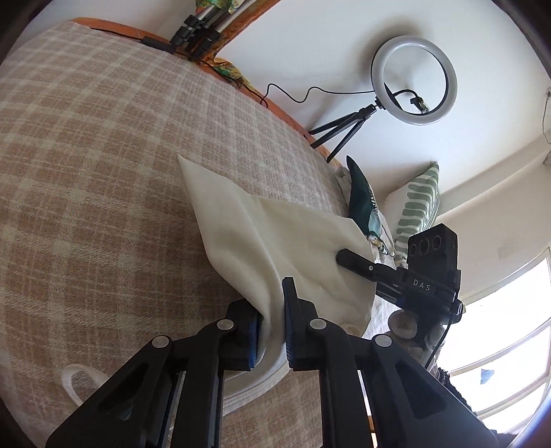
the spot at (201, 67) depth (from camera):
281 mm
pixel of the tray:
not in the image
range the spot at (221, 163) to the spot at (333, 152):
403 mm
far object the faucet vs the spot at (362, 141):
not in the image
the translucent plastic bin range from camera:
not in frame
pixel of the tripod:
(359, 116)
